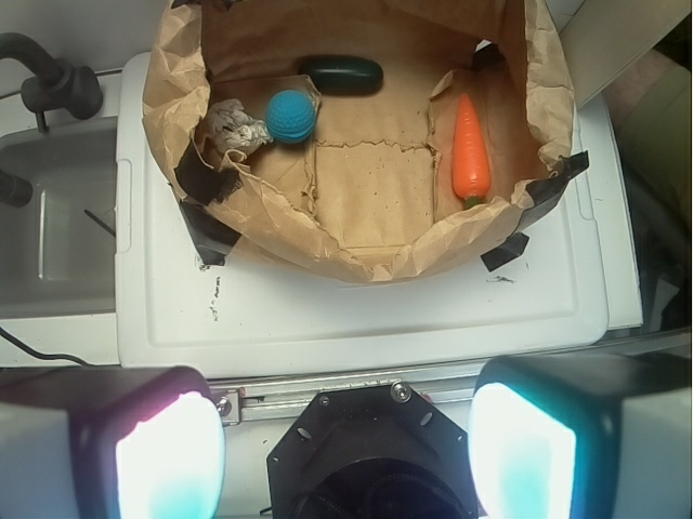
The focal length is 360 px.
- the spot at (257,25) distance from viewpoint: 26.9 cm
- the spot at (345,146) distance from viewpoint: 31.1 cm
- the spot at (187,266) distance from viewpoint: 30.0 cm
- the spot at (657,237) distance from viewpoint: 31.5 cm
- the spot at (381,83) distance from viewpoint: 31.0 cm
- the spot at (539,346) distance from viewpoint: 29.9 cm
